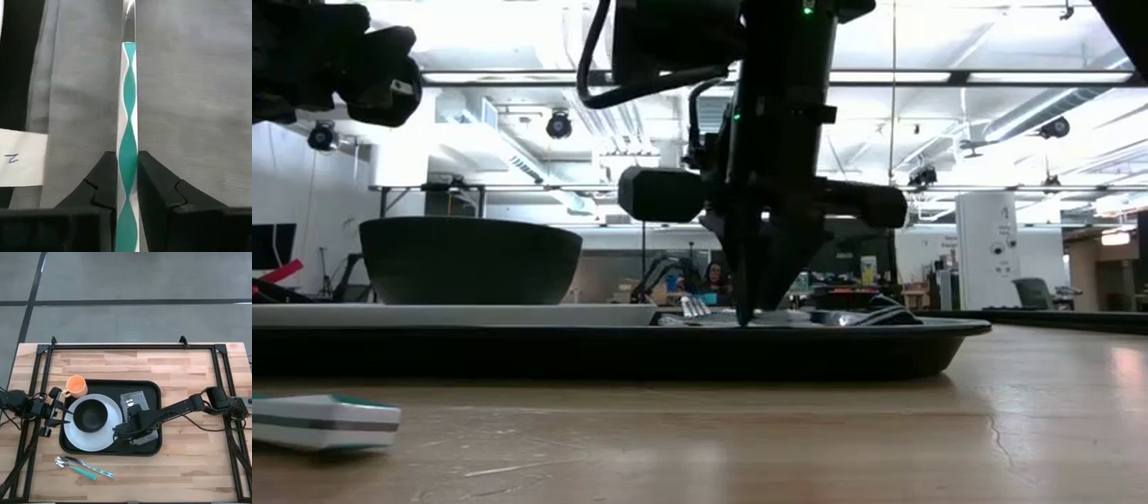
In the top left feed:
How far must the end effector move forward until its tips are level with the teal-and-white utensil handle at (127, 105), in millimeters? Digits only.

9

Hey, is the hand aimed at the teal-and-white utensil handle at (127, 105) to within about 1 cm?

No.

